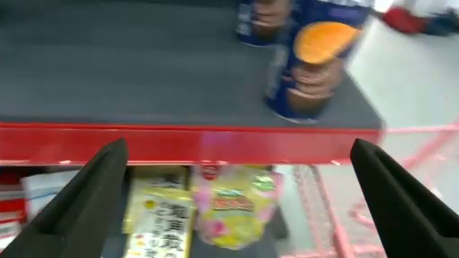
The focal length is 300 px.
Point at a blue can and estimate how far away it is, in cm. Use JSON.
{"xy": [321, 30], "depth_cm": 23.1}
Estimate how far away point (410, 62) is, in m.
2.496
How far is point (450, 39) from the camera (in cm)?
292.3
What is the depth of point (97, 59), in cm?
34.6
